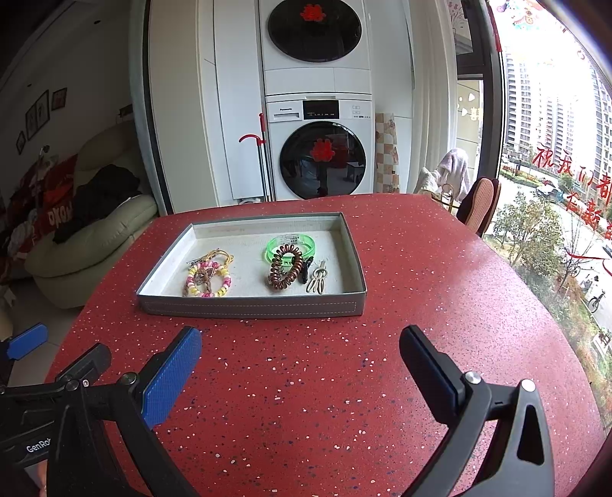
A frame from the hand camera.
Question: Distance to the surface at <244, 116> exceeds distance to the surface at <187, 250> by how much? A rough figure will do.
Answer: 0.70 m.

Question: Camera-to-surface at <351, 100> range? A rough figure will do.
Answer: 1.04 m.

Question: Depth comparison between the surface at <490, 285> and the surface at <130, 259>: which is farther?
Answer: The surface at <130, 259>.

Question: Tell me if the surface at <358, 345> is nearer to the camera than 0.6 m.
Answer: Yes.

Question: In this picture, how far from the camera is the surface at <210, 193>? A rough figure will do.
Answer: 1.05 m.

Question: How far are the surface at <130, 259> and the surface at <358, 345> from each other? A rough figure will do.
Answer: 0.47 m.

